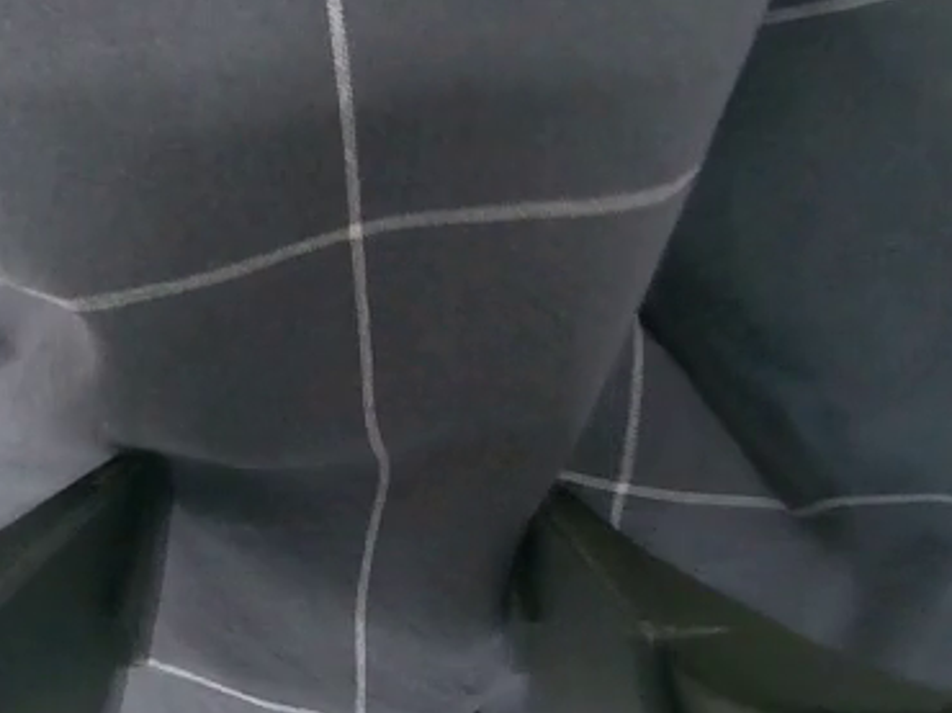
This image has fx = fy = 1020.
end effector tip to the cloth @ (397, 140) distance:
66 mm
